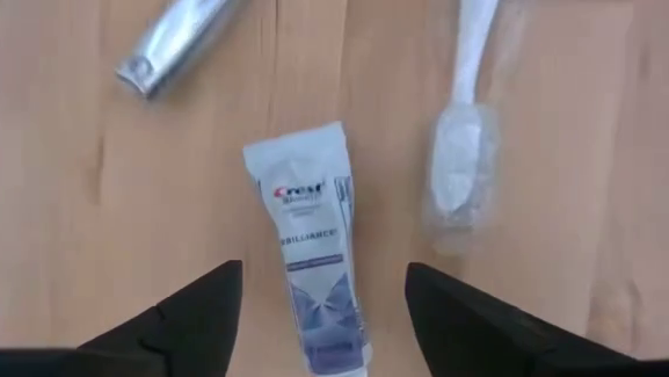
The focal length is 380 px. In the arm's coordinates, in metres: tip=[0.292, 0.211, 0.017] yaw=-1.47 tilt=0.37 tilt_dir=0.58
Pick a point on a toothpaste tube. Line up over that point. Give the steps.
Toothpaste tube: at (314, 275)
Going straight down, the gripper lands at: (334, 270)
Gap right in the picture: about -0.006 m
Gap up in the picture: about -0.002 m
Picture right, in the arm's axes = (cos(yaw), sin(yaw)) = (cos(-1.47), sin(-1.47)) = (0.101, -0.995)
Picture up, in the arm's axes = (-sin(yaw), cos(yaw)) = (0.995, 0.101)
Move = gap right * picture right + gap up * picture up = -0.006 * (0.101, -0.995) + (-0.002) * (0.995, 0.101) = (-0.003, 0.006) m
Goal = tip + move = (0.292, 0.211) + (-0.003, 0.006) = (0.289, 0.217) m
Length of the move = sqrt((-0.003)^2 + 0.006^2) = 0.007 m
Lined up before moving (within 0.02 m)? 0.007 < 0.02, so yes
